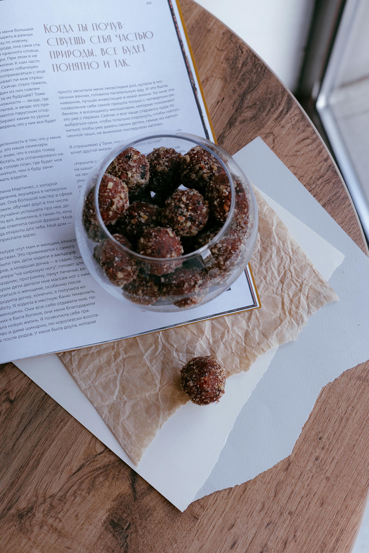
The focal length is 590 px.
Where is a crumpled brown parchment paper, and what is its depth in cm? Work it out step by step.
Pixel: (229, 338)
Endpoints: (99, 411), (311, 263)
Size in pixels = sqrt((311 - 99)**2 + (411 - 263)**2) = 259 px
True size ~ 19.5 cm
Distance from the camera = focal length * true size / size in pixels = 590 * 19.5 / 259 = 44.4 cm
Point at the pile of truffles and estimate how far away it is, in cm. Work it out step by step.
Pixel: (165, 224)
Endpoints: (155, 149), (177, 305)
Size in pixels = sqrt((177 - 155)**2 + (305 - 149)**2) = 158 px
True size ~ 9.7 cm
Distance from the camera = focal length * true size / size in pixels = 590 * 9.7 / 158 = 36.2 cm
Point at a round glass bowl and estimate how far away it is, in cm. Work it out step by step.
Pixel: (188, 266)
Endpoints: (88, 268), (256, 208)
Size in pixels = sqrt((256 - 88)**2 + (268 - 208)**2) = 178 px
True size ~ 11.1 cm
Distance from the camera = focal length * true size / size in pixels = 590 * 11.1 / 178 = 36.8 cm
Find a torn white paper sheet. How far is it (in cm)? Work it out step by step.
Pixel: (168, 444)
Endpoints: (16, 364), (230, 428)
Size in pixels = sqrt((230 - 16)**2 + (428 - 364)**2) = 223 px
True size ~ 16.4 cm
Distance from the camera = focal length * true size / size in pixels = 590 * 16.4 / 223 = 43.4 cm
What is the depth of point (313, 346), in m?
0.45
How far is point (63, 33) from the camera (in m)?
0.46
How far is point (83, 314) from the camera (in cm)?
43.5
